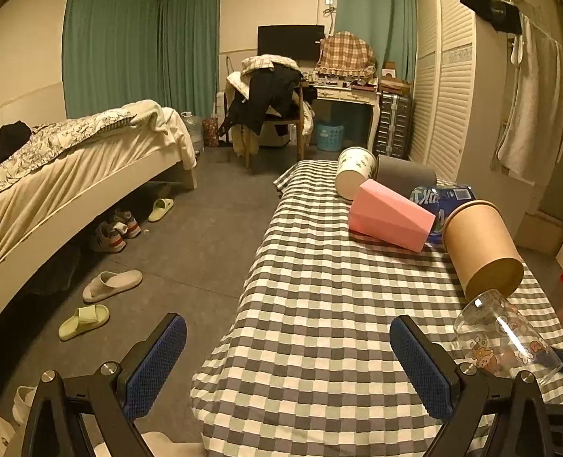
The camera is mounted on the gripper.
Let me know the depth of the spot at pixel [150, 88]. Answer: 2689 mm.
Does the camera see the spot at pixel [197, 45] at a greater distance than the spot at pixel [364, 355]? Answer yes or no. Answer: Yes.
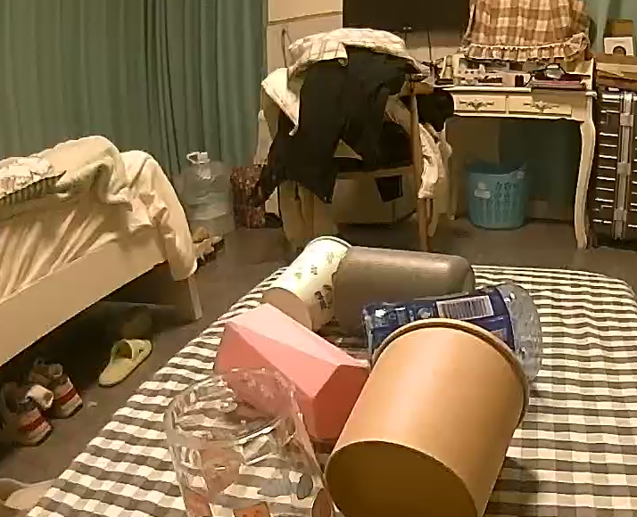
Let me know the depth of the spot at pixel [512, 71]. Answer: 2322 mm.
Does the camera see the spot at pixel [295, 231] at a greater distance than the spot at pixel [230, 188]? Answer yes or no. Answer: No.
